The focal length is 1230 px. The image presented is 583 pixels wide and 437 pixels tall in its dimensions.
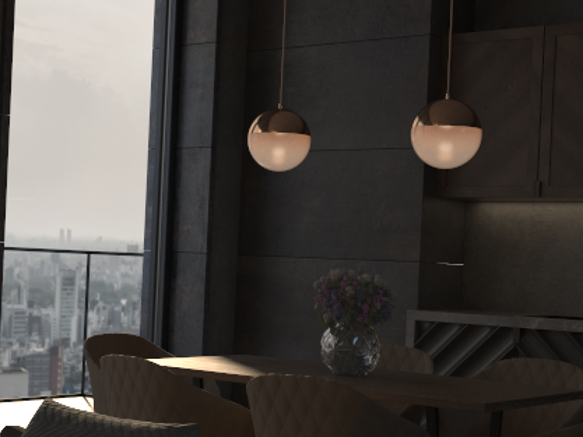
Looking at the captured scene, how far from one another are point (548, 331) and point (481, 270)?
2.94 ft

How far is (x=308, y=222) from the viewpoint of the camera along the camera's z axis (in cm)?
699

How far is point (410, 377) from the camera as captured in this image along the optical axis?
4.52 meters

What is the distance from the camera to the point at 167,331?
709 cm

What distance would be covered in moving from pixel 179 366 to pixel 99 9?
112 inches

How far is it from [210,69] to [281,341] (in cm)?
160

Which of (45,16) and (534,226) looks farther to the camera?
(534,226)

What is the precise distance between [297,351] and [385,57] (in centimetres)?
169

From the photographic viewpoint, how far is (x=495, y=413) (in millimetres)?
4391

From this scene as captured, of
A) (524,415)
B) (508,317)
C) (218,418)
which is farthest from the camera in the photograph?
(508,317)

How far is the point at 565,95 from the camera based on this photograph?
6342mm

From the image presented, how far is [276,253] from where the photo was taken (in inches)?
280

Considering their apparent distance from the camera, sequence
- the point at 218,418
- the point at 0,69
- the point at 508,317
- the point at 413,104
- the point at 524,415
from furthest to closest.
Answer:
the point at 413,104 > the point at 508,317 > the point at 0,69 > the point at 524,415 > the point at 218,418

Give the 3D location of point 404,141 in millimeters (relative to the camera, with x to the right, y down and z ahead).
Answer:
(593, -405, 6677)

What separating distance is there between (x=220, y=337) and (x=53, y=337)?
1.12m

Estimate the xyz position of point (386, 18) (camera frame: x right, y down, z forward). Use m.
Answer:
(0.50, -1.07, 6.78)

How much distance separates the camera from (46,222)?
635 cm

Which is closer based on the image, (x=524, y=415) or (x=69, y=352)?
(x=524, y=415)

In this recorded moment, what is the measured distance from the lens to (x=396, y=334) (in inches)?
261

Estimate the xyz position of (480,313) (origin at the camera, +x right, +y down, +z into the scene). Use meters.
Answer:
(0.96, 0.49, 6.45)

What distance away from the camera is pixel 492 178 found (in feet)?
21.4

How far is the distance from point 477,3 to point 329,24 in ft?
2.69

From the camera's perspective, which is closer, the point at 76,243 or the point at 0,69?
the point at 0,69
